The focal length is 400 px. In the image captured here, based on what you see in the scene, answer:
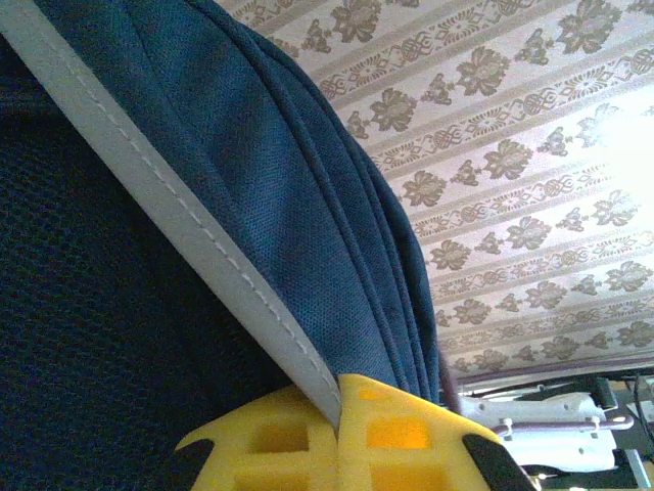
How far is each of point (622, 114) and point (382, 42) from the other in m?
0.357

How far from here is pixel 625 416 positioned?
36.2 centimetres

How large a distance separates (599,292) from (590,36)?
435 millimetres

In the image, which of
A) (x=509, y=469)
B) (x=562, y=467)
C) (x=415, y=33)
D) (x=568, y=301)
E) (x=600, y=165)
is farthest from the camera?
(x=568, y=301)

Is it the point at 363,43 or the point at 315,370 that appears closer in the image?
the point at 315,370

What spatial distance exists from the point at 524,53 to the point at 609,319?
519mm

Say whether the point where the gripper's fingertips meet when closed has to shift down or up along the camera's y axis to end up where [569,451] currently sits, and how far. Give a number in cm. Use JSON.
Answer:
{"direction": "down", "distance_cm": 13.6}

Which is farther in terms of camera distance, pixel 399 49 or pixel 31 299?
pixel 399 49

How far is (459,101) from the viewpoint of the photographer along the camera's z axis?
59.1 centimetres

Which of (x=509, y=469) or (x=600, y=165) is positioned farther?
(x=600, y=165)

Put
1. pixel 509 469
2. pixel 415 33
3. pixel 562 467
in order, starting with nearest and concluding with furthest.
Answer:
1. pixel 509 469
2. pixel 562 467
3. pixel 415 33

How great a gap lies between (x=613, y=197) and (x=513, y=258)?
17.8cm

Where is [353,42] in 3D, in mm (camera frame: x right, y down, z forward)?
(33, -295, 574)

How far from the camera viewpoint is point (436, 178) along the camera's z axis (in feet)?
2.161

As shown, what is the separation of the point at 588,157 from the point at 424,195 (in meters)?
0.249

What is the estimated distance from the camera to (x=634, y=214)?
0.631 m

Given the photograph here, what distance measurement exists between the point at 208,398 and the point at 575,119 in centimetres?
66.1

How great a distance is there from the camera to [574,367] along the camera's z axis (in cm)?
79.8

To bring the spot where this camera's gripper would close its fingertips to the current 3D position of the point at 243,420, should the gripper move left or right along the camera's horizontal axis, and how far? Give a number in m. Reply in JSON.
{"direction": "left", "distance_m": 0.017}

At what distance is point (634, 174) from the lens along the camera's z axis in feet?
1.970

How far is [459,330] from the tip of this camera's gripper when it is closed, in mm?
784

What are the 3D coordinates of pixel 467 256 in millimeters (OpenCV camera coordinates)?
(250, 18, 724)

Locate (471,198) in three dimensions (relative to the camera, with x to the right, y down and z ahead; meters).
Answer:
(0.237, -0.079, 0.667)

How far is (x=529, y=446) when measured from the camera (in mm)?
318

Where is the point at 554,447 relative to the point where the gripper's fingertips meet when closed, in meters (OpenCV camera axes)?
(0.182, 0.131, 0.230)

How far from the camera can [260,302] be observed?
0.224 feet

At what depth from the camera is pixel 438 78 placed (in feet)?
1.899
